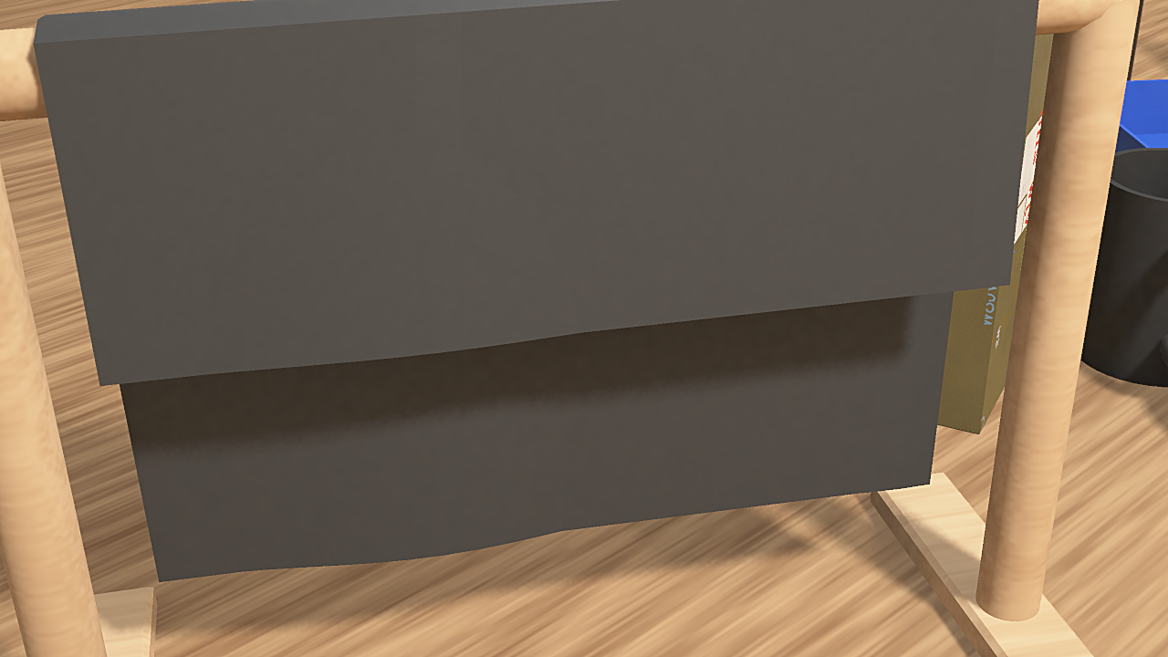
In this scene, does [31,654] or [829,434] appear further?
[829,434]

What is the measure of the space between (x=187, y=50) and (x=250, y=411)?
0.118 metres

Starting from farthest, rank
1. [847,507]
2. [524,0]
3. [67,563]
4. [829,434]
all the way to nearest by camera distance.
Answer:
[847,507] > [829,434] > [67,563] > [524,0]

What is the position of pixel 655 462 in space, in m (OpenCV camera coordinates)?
(0.022, 0.042, 0.446)

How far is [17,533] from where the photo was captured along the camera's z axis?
1.236 feet

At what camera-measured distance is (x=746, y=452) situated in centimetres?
45.1

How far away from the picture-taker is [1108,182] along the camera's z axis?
1.329 ft

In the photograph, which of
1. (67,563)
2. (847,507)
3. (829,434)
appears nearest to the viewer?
(67,563)

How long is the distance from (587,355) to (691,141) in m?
0.085

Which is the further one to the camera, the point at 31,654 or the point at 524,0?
the point at 31,654

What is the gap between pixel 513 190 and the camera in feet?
1.177

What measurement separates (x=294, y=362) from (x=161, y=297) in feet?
0.120

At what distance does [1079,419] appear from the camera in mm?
608

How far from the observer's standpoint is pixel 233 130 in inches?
13.30

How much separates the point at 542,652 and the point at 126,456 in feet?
0.709

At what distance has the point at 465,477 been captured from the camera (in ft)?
1.410

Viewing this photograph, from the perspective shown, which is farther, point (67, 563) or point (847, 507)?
point (847, 507)

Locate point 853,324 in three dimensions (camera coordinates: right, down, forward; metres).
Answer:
(0.082, -0.001, 0.436)

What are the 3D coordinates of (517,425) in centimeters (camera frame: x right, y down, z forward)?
(-2.0, 2.9, 42.7)

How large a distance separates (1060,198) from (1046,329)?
0.042 metres

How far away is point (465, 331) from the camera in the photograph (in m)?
0.371

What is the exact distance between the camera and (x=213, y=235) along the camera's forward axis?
348 mm

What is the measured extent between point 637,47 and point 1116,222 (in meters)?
0.341
